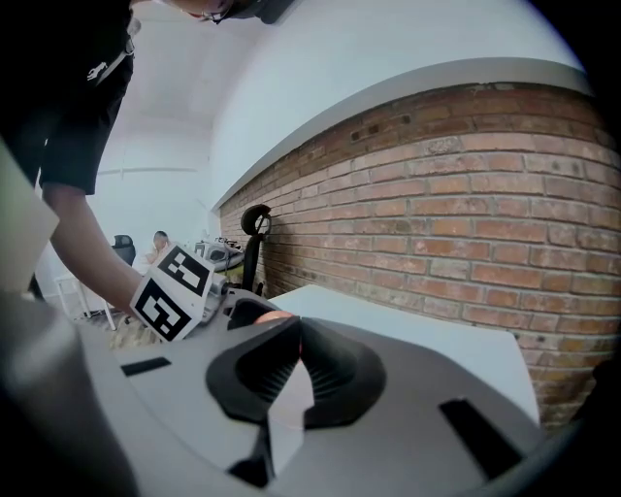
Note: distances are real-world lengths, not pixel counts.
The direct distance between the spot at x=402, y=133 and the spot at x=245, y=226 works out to 68.7 cm.
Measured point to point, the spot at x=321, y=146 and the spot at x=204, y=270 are 64.7 cm apart.
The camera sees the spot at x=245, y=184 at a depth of 117.3 cm.
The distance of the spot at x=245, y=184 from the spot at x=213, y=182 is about 75.2 cm.
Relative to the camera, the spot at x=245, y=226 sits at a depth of 62.3 cm.
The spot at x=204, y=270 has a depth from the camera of 15.1 cm.
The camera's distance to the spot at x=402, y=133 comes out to 34.1 cm.
